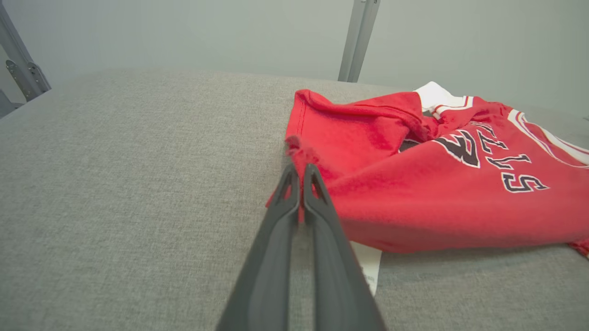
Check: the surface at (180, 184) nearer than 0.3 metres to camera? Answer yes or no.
Yes

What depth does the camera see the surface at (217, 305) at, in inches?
Around 5.3 inches

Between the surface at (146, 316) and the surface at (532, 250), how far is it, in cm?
Around 28.9 centimetres

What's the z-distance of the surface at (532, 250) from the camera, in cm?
Around 17.3 centimetres

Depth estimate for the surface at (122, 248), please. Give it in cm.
Around 15.0 centimetres

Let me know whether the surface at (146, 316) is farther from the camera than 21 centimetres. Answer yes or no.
No

